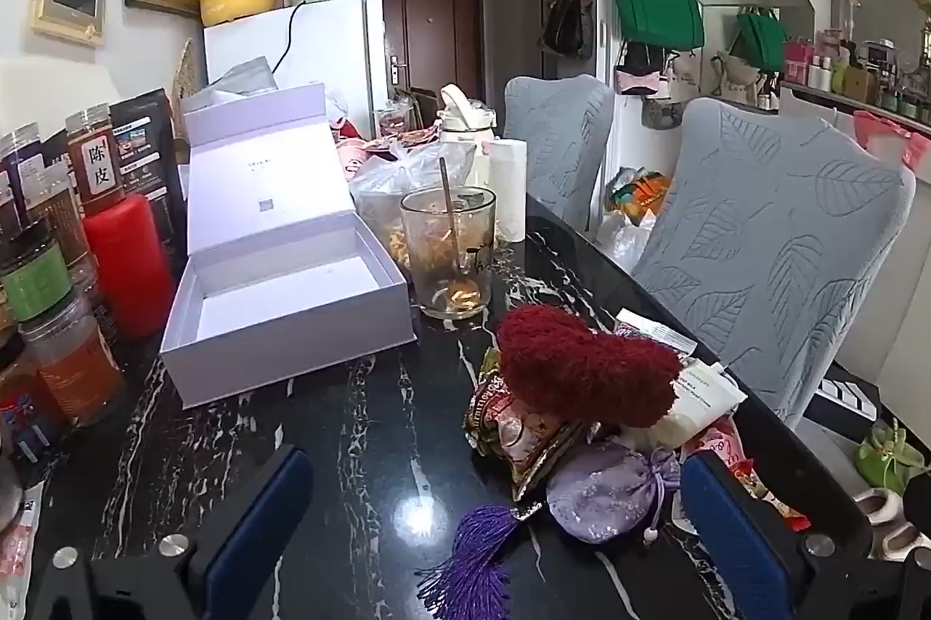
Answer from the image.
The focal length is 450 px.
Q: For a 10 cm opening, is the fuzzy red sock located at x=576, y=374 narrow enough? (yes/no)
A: yes
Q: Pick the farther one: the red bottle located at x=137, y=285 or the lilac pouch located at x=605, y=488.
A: the red bottle
